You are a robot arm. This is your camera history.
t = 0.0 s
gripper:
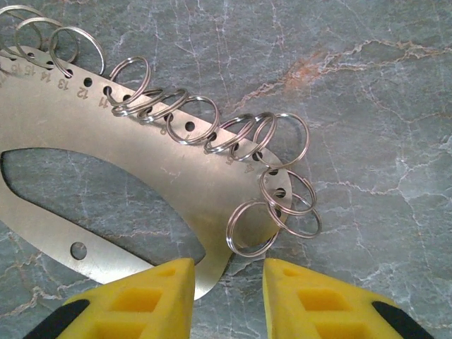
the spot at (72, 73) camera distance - 12 cm
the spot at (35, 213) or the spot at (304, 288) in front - the spot at (304, 288)
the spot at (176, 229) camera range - 12 cm
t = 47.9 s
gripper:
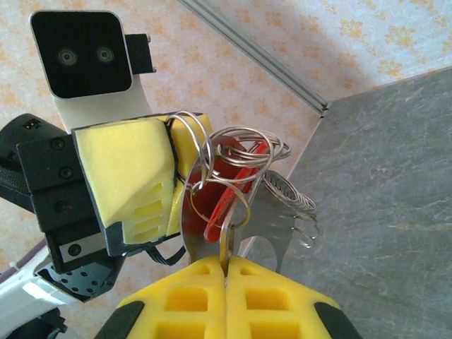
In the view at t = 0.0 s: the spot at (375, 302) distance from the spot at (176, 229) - 8 cm
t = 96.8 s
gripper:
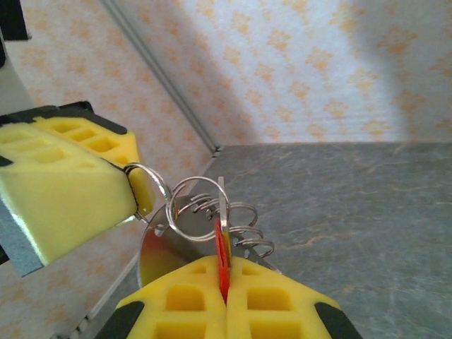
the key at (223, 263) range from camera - 7 cm
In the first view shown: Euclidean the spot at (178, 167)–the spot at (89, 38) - 7 cm
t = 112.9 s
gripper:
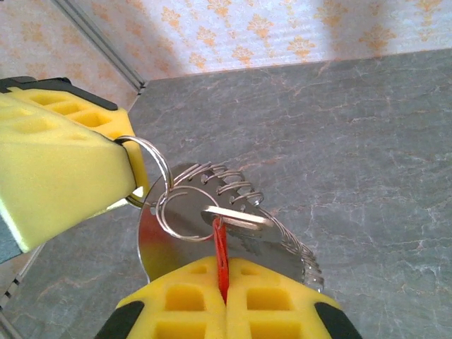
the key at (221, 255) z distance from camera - 8 cm
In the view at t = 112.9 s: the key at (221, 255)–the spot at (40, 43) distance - 85 cm
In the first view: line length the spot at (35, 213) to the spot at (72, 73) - 7 cm
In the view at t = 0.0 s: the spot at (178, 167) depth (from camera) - 12 cm
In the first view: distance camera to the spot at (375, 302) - 6 cm
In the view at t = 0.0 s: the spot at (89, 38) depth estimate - 12 cm
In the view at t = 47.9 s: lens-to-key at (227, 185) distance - 10 cm
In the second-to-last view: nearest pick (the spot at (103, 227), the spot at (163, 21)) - the spot at (103, 227)
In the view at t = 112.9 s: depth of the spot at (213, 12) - 58 cm
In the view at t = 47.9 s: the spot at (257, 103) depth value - 83 cm
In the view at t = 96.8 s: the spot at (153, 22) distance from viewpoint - 75 cm
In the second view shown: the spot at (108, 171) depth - 9 cm
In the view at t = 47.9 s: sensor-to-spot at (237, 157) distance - 11 cm
